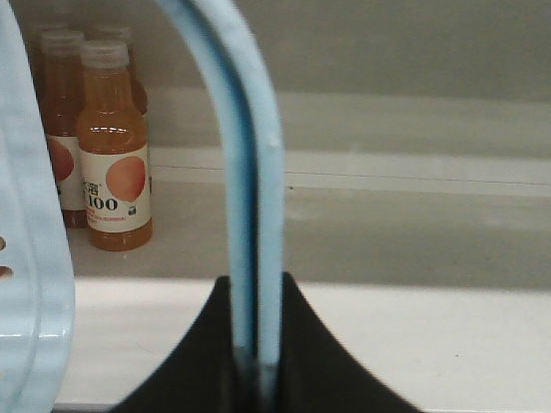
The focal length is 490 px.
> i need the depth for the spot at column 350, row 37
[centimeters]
55.5cm
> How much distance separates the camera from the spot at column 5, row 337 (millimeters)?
243mm
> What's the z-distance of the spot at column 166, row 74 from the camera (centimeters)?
54.7cm
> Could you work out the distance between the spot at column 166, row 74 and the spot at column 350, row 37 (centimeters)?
21.3cm
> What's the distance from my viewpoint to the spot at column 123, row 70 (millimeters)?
424mm
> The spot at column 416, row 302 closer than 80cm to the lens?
yep
